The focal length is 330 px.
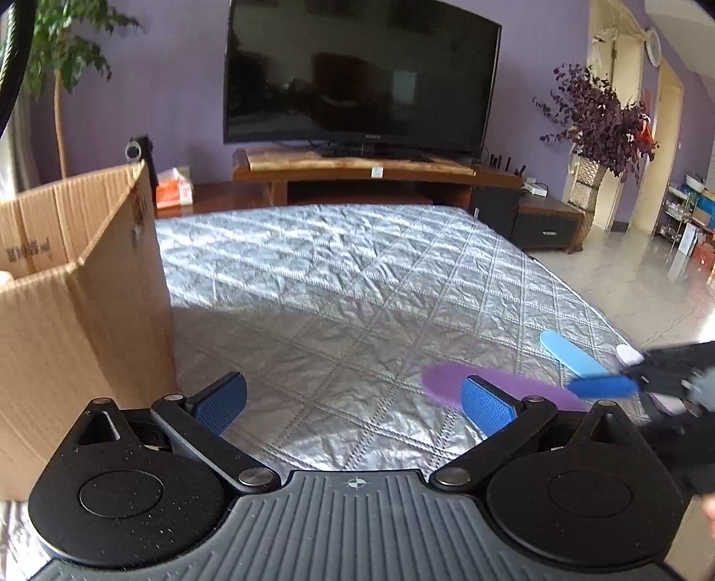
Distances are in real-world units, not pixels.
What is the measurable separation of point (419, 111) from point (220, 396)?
4.153 ft

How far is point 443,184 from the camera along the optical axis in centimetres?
130.7

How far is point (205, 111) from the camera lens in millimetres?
1056

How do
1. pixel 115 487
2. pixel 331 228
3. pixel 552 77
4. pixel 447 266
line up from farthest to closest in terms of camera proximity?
1. pixel 552 77
2. pixel 331 228
3. pixel 447 266
4. pixel 115 487

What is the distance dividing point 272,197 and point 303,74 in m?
0.43

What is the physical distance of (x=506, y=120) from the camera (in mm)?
1447

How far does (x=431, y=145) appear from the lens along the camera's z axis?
47.09 inches

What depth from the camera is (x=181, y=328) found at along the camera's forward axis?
289 millimetres

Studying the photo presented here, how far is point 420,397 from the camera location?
24.8 centimetres

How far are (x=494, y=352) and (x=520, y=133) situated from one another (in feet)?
5.68

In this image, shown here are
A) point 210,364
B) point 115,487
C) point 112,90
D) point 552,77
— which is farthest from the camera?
point 552,77

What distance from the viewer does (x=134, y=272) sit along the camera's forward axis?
0.498ft

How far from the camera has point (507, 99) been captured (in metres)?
1.38

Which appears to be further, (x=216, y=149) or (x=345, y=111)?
(x=216, y=149)

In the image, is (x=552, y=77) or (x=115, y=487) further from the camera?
(x=552, y=77)

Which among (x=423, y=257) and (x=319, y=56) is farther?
(x=319, y=56)

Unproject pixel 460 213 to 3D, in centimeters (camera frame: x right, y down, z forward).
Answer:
(21.2, -18.0, 64.1)

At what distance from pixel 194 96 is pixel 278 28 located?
18.03 inches

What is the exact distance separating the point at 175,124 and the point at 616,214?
10.517 ft

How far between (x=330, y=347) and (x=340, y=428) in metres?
0.09

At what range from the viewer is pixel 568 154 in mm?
1647

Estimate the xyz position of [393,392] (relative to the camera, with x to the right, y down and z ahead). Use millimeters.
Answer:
(29, 69, 253)

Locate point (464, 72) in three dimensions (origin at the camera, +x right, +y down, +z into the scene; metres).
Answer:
(0.421, -0.893, 1.026)
